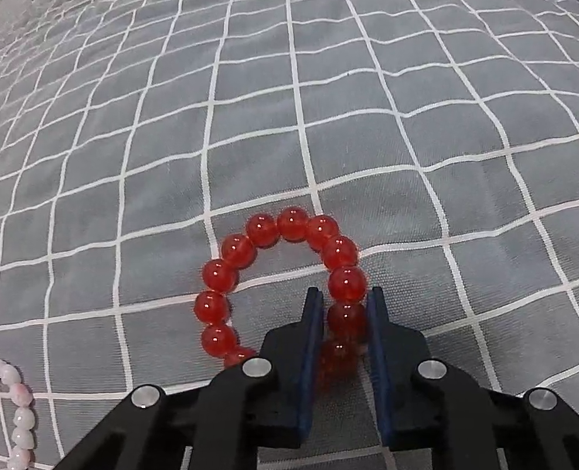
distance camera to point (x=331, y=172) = 0.158 m.
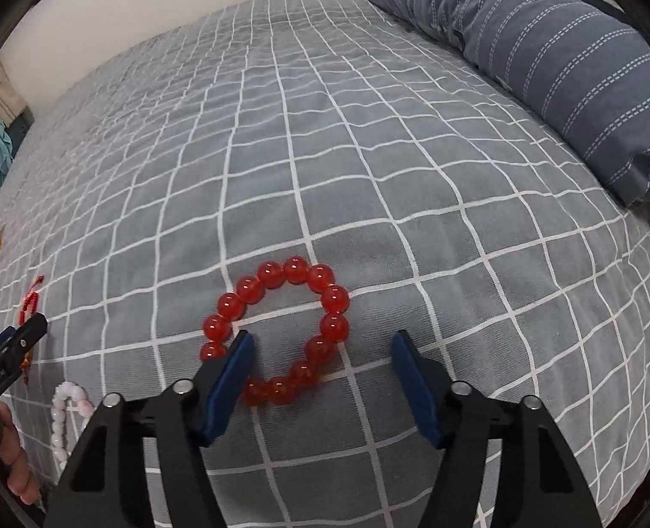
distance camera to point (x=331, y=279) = 0.130 m.
